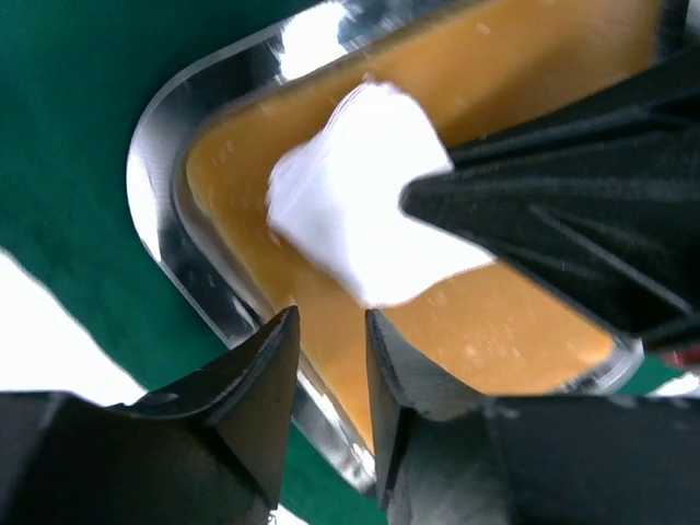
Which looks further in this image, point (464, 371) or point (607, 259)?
point (464, 371)

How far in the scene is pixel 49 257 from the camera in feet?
0.40

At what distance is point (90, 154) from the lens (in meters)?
0.11

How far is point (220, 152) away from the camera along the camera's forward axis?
0.12 m

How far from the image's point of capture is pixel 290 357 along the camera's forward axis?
119 millimetres

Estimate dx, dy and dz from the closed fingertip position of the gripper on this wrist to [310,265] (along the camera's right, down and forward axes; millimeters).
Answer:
(-8, -18, 2)

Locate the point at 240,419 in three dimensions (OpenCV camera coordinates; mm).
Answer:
(-17, 24, 68)

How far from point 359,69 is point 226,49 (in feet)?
0.12

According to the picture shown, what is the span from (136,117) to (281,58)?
0.129 ft

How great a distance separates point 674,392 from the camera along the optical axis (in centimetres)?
33.5

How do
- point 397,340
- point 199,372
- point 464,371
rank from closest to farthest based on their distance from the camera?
point 199,372 < point 397,340 < point 464,371

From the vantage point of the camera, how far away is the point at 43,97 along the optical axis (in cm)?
9.8

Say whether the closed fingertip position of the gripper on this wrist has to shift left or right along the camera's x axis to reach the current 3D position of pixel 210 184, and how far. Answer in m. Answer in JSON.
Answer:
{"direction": "left", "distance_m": 0.034}

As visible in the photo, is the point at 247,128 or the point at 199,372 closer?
the point at 199,372

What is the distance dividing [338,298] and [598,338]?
0.558 ft

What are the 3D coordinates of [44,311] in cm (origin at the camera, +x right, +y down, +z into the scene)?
(-9.8, 1.4, 13.8)

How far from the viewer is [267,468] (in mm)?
89

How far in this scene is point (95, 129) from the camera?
0.10m

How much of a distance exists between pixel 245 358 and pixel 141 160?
0.06 meters

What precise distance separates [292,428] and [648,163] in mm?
175

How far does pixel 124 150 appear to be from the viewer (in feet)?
0.36

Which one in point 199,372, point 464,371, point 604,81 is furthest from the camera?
point 464,371

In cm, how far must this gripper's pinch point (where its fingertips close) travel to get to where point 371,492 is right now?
14.2

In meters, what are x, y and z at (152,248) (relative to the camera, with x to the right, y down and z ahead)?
(-0.055, -0.005, 0.121)

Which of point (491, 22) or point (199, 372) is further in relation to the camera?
point (491, 22)

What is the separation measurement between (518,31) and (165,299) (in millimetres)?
137

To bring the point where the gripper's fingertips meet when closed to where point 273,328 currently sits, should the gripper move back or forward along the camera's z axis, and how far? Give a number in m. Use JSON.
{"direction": "back", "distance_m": 0.030}
